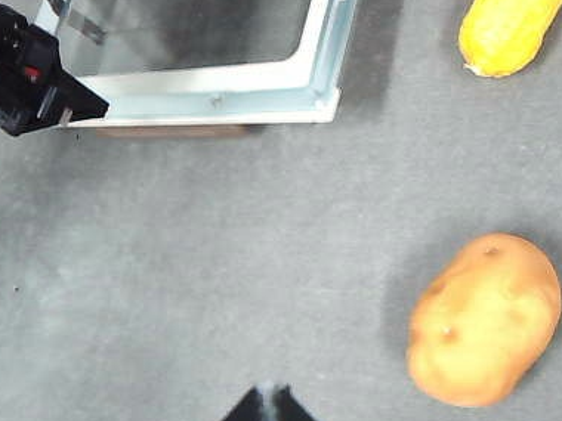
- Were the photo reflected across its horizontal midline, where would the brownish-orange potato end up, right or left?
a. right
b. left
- a. right
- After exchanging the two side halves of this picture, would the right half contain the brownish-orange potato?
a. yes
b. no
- b. no
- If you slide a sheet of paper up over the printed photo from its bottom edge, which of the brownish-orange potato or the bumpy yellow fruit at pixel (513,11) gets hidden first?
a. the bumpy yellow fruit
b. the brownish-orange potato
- b. the brownish-orange potato
